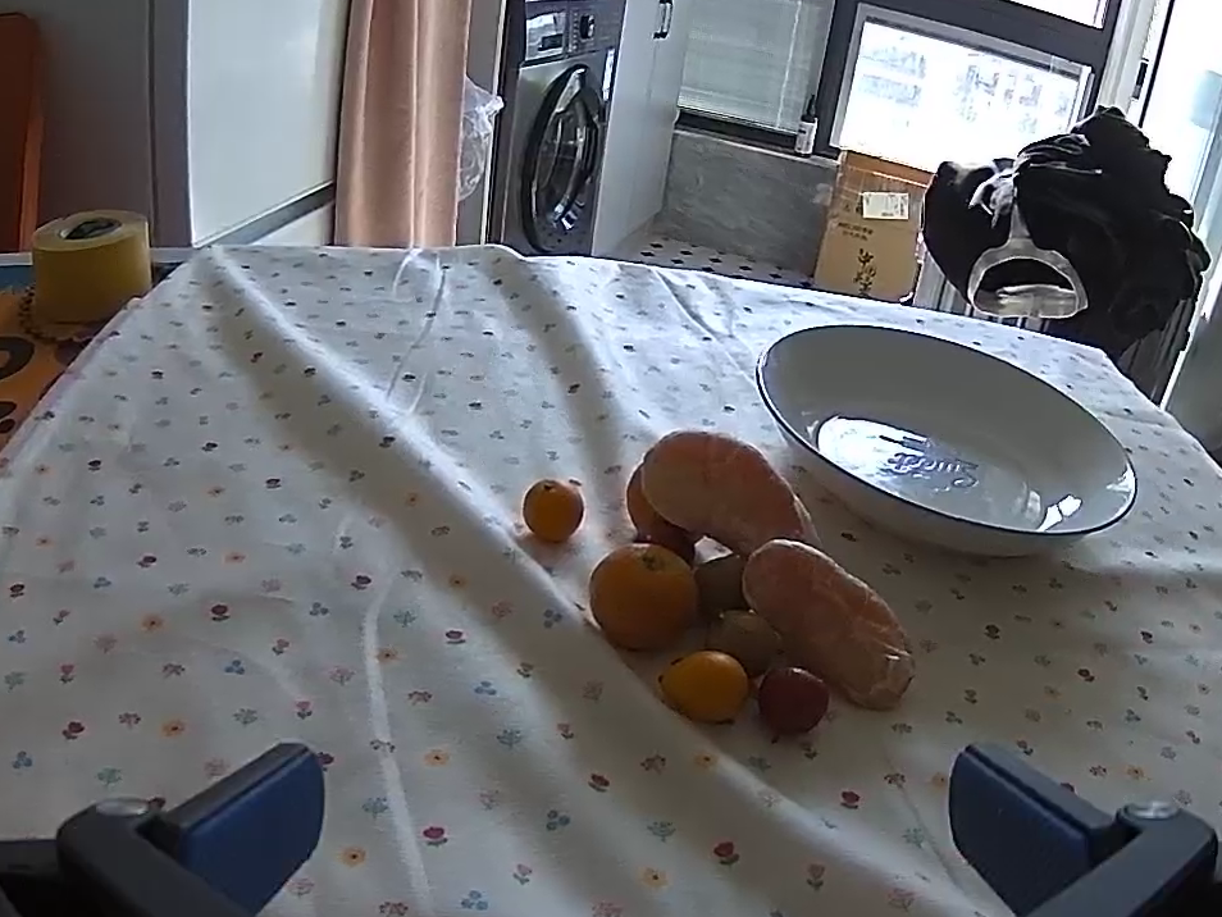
[request] Find the small orange seen at (639, 592) in the image. Is the yellow tape roll to the right or left of it?
[reply] Left
[request] With the camera as the reference point, is the small orange seen at (639, 592) farther or closer than the white plate seen at (953, 448)?
[reply] Closer
[request] right or left: where does the yellow tape roll have to go to get to the white plate seen at (953, 448)?
[reply] Right
[request] Assuming the small orange seen at (639, 592) stays put, should the yellow tape roll be carried down or up in the picture to reach it?
[reply] Down
[request] The small orange seen at (639, 592) is fixed in place. Closer to the camera or farther from it: which way does the yellow tape roll have to go to reach it?
[reply] Closer
